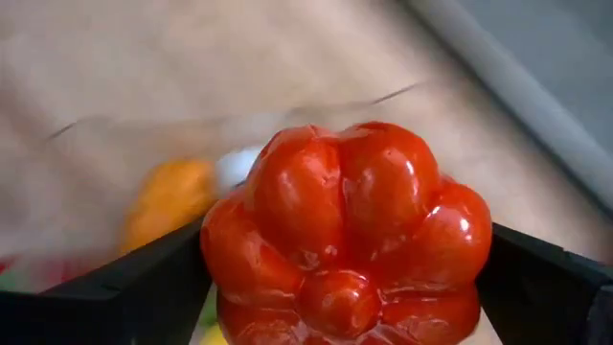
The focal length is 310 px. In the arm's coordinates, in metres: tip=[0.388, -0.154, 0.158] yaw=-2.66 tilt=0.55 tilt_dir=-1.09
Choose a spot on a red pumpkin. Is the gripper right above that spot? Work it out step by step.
Red pumpkin: at (346, 230)
Spot straight below the gripper: (341, 227)
Gap right in the picture ≈ -0.002 m
Gap up in the picture ≈ -0.001 m
Picture right, in the arm's axes = (cos(yaw), sin(yaw)) = (cos(-2.66), sin(-2.66)) = (-0.886, -0.463)
Picture up, in the arm's axes = (-sin(yaw), cos(yaw)) = (0.463, -0.886)
Move = gap right × picture right + gap up × picture up = -0.002 × (-0.886, -0.463) + (-0.001) × (0.463, -0.886) = (0.001, 0.002) m
Target = tip + move = (0.388, -0.154) + (0.001, 0.002) = (0.389, -0.152) m
Length of the move = √(0.001² + 0.002²) = 0.002 m
Lined up (within 0.02 m)? 0.002 < 0.02, so yes
